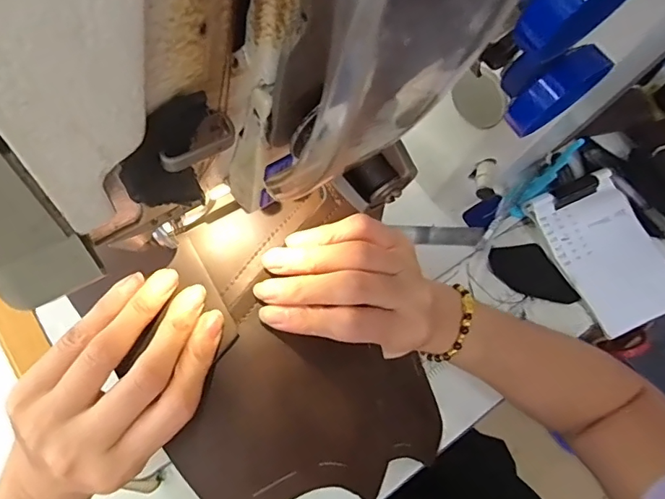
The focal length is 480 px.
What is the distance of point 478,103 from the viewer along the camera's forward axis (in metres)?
0.375

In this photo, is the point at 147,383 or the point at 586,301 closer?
the point at 147,383

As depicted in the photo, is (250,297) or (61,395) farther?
(250,297)

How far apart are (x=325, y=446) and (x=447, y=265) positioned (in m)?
0.277

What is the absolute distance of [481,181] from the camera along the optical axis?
1.363ft

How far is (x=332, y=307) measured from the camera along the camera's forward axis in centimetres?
22.5

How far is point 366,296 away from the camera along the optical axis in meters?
0.225

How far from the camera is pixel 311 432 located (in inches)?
8.92

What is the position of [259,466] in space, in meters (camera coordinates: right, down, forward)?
(-0.033, 0.098, 0.214)

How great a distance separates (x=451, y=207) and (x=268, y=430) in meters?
0.325

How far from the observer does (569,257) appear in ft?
1.560

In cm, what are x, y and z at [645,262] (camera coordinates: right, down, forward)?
(29.4, 1.2, 48.3)

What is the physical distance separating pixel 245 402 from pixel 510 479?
1.583 ft

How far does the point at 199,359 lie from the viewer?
0.695 feet

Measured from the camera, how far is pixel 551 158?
0.506 m

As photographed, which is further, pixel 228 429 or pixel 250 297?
pixel 250 297

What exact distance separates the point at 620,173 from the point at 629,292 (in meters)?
0.125

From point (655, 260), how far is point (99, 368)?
50.1cm

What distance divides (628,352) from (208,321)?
0.437 meters

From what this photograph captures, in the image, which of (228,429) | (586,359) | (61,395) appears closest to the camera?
(61,395)

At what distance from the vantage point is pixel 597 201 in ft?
1.639

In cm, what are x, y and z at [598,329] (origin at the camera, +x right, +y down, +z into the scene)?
(23.8, 7.2, 45.6)

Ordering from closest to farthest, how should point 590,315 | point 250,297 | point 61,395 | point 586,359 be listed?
1. point 61,395
2. point 250,297
3. point 586,359
4. point 590,315
